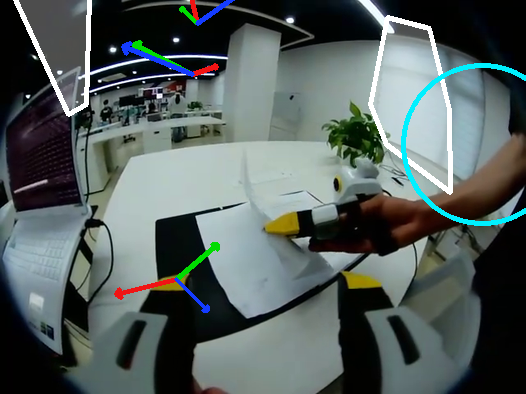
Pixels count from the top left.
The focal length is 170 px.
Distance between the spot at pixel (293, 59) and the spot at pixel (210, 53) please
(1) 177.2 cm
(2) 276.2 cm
2
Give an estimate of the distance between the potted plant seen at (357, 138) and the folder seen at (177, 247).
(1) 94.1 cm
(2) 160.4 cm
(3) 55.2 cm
1
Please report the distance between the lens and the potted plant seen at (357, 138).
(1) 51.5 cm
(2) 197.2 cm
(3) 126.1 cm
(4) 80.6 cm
4
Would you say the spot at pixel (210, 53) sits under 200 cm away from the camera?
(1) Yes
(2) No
2
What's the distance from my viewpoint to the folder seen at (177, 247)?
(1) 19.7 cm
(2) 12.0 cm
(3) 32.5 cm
3
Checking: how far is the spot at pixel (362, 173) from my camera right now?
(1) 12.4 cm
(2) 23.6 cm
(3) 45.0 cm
2
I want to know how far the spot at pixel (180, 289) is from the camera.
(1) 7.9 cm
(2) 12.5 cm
1
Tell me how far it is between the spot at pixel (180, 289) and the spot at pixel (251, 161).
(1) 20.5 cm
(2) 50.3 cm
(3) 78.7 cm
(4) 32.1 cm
3
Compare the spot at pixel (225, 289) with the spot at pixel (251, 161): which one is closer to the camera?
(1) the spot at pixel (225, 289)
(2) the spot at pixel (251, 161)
1
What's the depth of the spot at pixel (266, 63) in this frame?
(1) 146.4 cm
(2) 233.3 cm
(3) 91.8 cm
2
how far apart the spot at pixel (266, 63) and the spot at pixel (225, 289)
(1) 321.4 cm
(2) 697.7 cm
1
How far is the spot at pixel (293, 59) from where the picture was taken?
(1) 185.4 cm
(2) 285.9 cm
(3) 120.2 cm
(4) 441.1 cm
2
